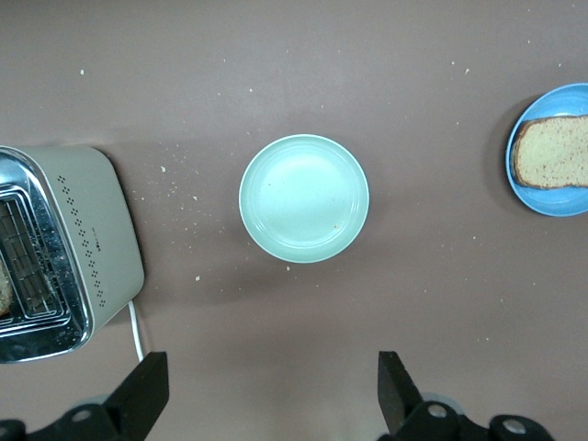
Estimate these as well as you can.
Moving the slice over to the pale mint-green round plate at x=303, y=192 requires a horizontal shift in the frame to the left.
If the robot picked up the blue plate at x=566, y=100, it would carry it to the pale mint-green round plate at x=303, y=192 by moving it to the left in the frame.
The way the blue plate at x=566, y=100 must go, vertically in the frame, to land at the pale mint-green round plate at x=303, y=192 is down.
